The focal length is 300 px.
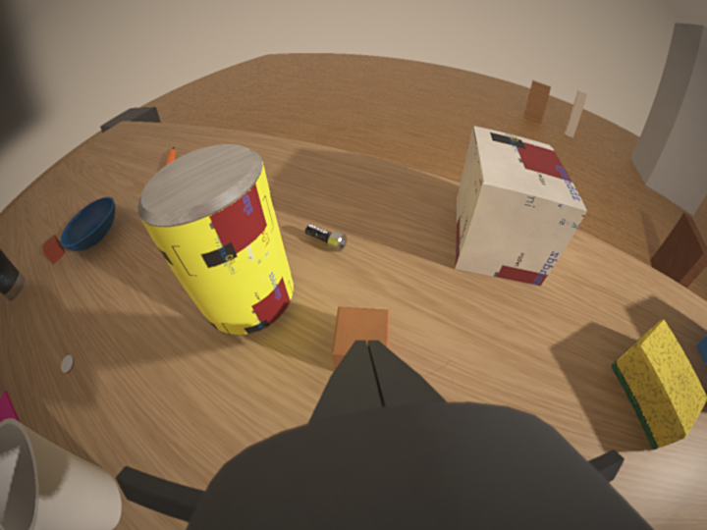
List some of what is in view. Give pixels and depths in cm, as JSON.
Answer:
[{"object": "box", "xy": [514, 208], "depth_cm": 17.5}, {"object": "bowl", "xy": [88, 224], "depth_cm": 28.4}, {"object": "bolt", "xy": [325, 237], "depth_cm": 24.5}, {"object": "can", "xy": [221, 236], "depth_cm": 13.1}, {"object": "coin", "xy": [67, 364], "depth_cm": 16.5}, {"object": "cube", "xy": [358, 329], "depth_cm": 16.6}]

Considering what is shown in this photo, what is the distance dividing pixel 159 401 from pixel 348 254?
7.35 inches

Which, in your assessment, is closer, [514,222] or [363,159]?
[514,222]

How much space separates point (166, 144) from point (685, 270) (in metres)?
1.81

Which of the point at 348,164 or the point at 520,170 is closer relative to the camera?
the point at 520,170

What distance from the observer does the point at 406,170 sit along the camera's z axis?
0.33 meters

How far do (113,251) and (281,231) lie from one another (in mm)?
204

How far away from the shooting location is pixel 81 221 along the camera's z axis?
0.28 m

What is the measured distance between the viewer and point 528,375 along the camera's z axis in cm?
17.0

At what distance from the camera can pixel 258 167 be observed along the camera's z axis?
14.1 centimetres

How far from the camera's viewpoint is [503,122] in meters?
2.02

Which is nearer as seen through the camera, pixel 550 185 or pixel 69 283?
pixel 550 185

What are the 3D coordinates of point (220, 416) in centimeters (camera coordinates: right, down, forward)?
(-8.4, 9.6, 15.8)

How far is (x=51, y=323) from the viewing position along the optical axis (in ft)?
0.63

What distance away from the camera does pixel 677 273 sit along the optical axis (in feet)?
2.50

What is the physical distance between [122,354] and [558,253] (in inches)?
13.79

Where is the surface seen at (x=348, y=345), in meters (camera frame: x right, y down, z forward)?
(-0.003, 0.044, 0.159)

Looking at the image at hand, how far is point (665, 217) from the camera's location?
1.29 meters
